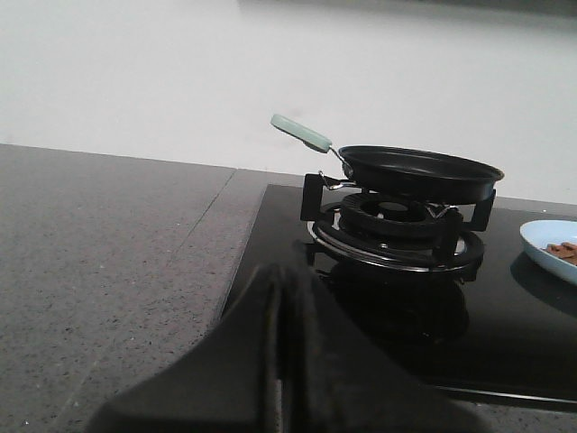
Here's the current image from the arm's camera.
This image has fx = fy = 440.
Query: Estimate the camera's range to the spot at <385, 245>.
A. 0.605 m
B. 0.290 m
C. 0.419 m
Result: C
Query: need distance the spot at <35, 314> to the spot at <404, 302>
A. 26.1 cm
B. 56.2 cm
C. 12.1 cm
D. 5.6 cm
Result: A
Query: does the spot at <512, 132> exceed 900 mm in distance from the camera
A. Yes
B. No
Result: B
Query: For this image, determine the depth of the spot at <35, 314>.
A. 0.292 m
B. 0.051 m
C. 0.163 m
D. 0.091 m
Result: A
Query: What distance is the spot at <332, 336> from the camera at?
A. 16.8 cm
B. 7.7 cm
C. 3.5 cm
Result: B
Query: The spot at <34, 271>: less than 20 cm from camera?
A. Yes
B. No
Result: B
